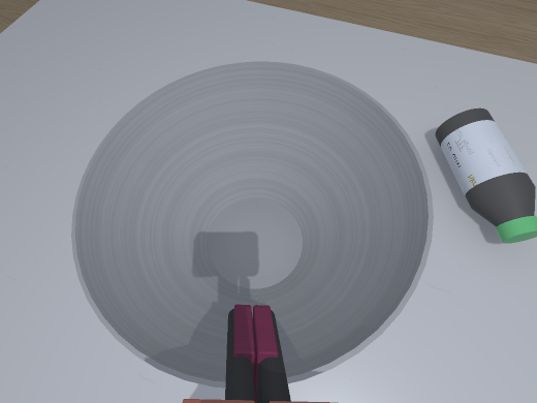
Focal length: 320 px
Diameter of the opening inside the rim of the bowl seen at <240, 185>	24 centimetres
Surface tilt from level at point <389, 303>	73°
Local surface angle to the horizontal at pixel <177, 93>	73°
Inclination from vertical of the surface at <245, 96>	25°
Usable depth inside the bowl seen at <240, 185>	12 centimetres
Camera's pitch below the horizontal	63°
